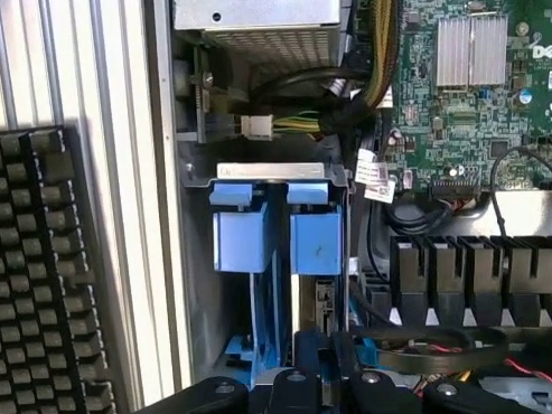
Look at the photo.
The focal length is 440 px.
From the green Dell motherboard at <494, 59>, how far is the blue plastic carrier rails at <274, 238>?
7.6 inches
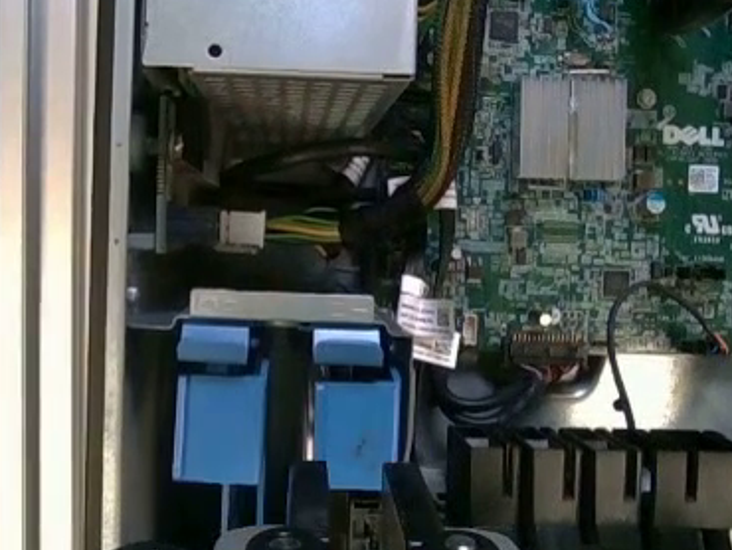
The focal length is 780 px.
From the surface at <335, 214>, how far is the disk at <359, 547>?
4.3 inches
